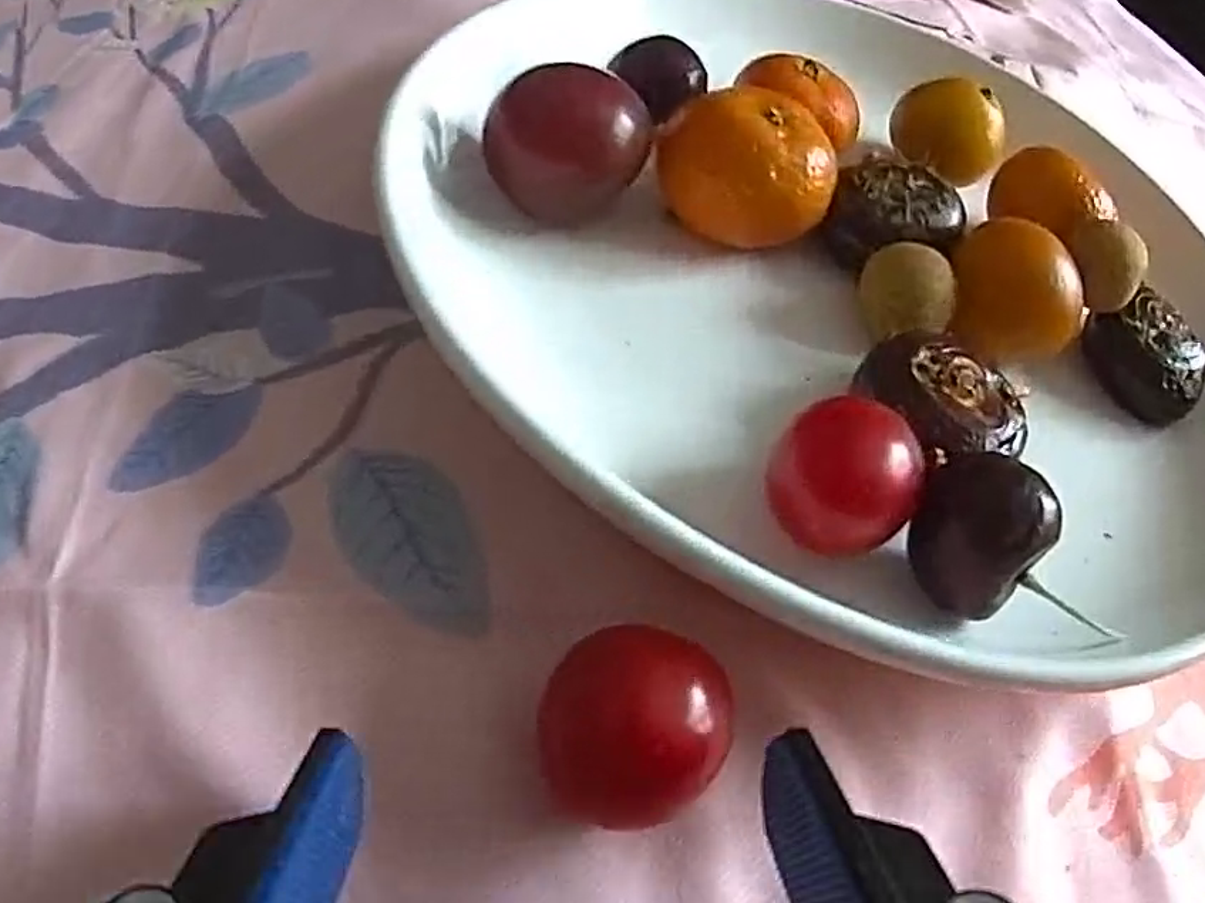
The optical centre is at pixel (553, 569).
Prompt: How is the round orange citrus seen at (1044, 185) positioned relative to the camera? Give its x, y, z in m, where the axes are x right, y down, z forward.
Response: 0.134, -0.093, 0.203

